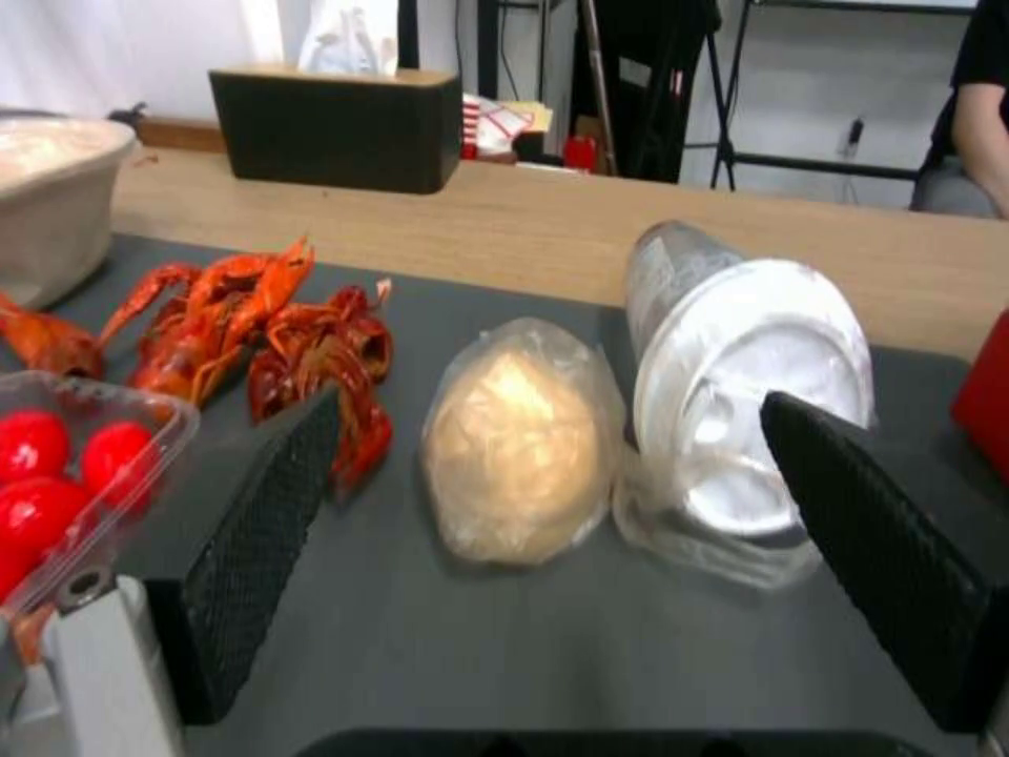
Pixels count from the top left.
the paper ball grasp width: 9.1 centimetres.
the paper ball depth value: 20.1 centimetres.
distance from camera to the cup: 18.3 centimetres.
